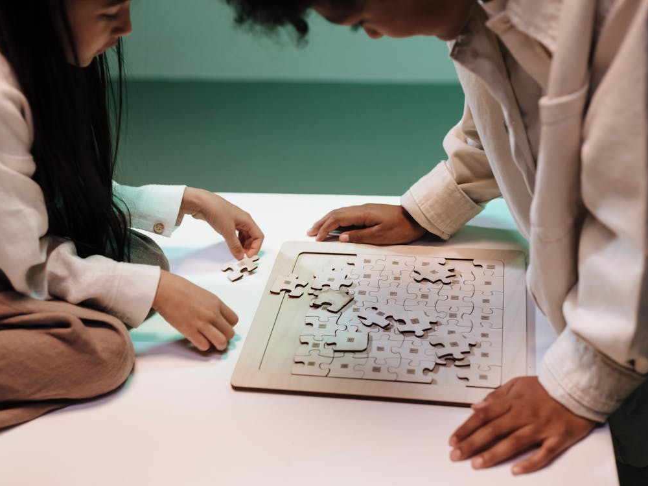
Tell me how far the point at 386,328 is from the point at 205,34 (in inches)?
91.0

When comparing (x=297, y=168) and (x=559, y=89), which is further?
(x=297, y=168)

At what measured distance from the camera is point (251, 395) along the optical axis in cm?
110

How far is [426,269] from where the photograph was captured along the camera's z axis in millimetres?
1337

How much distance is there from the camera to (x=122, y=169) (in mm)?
2790

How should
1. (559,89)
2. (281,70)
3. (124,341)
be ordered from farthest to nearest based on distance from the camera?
(281,70) > (124,341) > (559,89)

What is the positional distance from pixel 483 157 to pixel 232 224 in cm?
49

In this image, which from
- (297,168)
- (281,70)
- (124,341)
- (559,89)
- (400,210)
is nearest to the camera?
(559,89)

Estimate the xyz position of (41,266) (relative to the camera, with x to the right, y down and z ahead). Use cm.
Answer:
(-42, 4, 112)

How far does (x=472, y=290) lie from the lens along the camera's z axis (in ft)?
4.14

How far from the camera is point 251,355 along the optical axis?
1157 millimetres

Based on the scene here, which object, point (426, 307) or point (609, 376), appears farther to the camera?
point (426, 307)

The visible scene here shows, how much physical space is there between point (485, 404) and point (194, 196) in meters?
0.73

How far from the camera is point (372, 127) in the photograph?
9.73 feet

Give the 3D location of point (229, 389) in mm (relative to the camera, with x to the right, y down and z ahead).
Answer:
(-140, 217, 1112)

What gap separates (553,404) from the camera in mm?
968

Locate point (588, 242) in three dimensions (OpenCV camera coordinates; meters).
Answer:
(0.32, 0.00, 0.90)

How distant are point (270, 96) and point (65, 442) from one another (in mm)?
2407

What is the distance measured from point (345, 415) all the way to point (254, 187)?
1743mm

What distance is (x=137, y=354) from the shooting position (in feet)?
3.94

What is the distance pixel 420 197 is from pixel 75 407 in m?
0.71

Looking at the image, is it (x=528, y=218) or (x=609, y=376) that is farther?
(x=528, y=218)

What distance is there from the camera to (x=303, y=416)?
1048 millimetres
